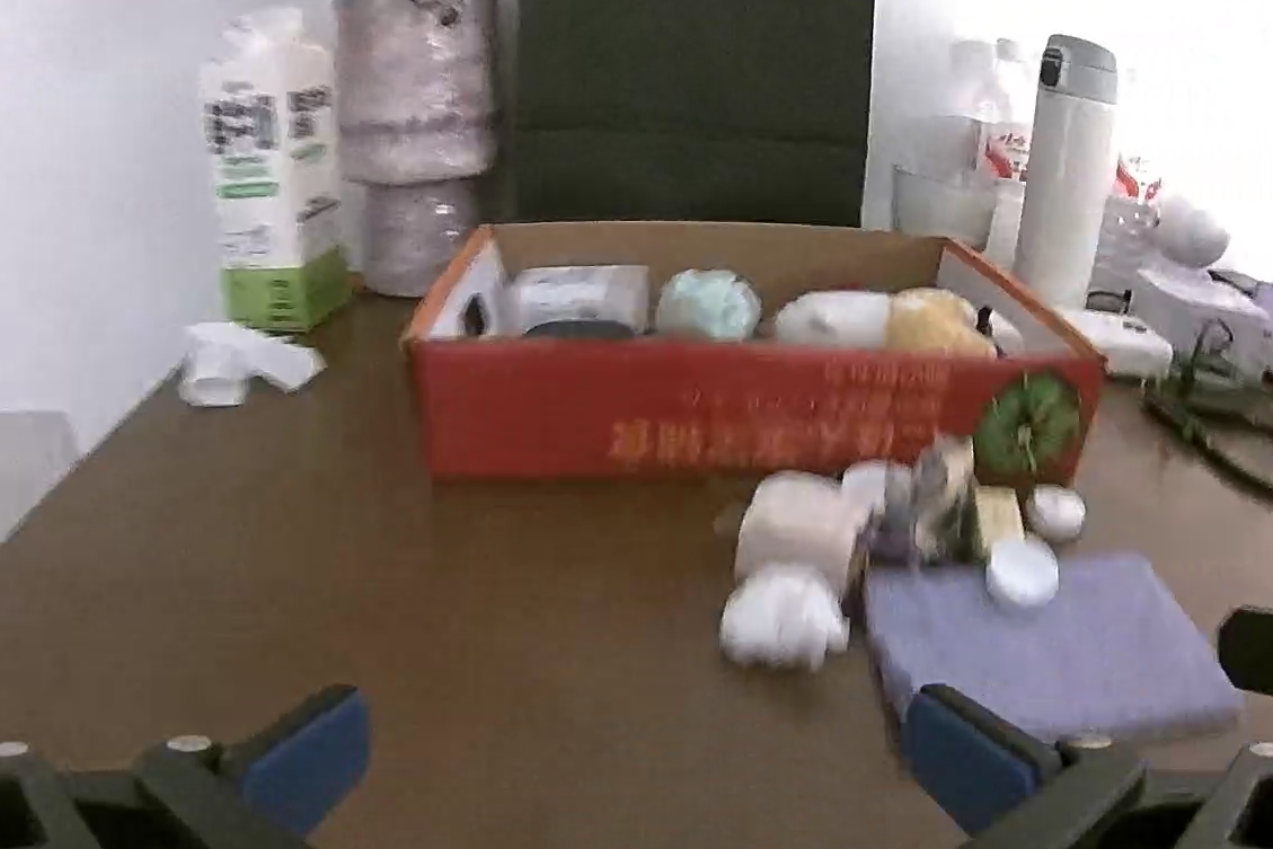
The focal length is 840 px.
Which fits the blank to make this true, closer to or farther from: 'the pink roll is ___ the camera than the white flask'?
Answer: closer to
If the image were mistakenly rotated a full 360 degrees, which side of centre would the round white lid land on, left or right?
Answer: right
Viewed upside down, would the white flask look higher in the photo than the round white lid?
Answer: no
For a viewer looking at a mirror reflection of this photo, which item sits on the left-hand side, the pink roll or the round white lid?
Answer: the round white lid
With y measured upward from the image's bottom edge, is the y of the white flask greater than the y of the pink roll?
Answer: yes
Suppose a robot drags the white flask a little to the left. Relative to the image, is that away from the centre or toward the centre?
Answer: toward the centre
